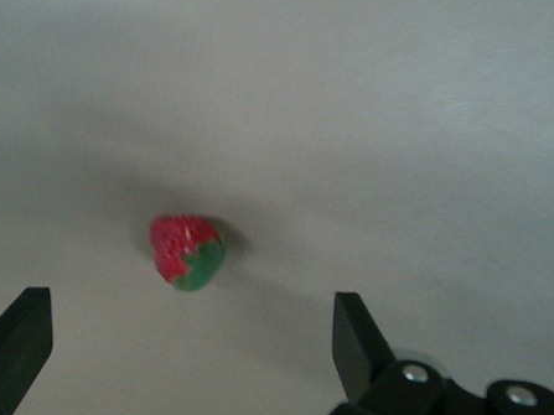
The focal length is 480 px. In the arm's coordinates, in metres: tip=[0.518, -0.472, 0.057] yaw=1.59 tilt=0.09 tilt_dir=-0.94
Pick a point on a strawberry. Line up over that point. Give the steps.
Strawberry: pixel (187, 243)
Going straight down, the gripper lands at: (205, 271)
Offset right in the image ≈ -0.007 m
Offset up in the image ≈ 0.013 m
Image right, in the arm's axes = (cos(yaw), sin(yaw)) = (cos(1.59), sin(1.59)) = (-0.019, 1.000)
Image up, in the arm's axes = (-sin(yaw), cos(yaw)) = (-1.000, -0.019)
Move = offset right · image right + offset up · image up = -0.007 · (-0.019, 1.000) + 0.013 · (-1.000, -0.019) = (-0.013, -0.007) m
Target = tip + move = (0.518, -0.472) + (-0.013, -0.007) = (0.505, -0.479) m
Distance to move = √((-0.013)² + (-0.007)²) = 0.015 m
Lined up to begin with (within 0.02 m)? 0.015 < 0.02, so yes
